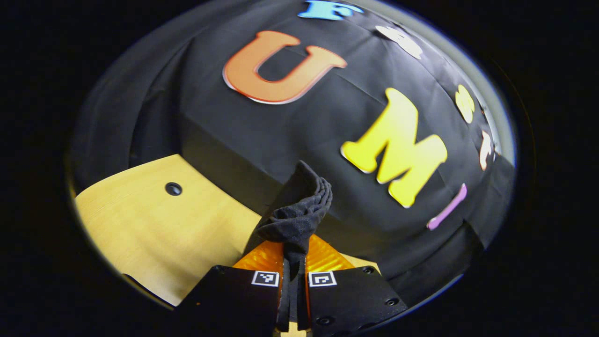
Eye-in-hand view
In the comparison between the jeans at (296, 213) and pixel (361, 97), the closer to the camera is the jeans at (296, 213).
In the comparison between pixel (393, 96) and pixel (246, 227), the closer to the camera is pixel (393, 96).
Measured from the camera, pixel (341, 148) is 350 millimetres away.
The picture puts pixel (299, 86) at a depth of 316 millimetres.
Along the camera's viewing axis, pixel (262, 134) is 351 millimetres out.
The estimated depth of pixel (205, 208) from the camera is 350 millimetres.
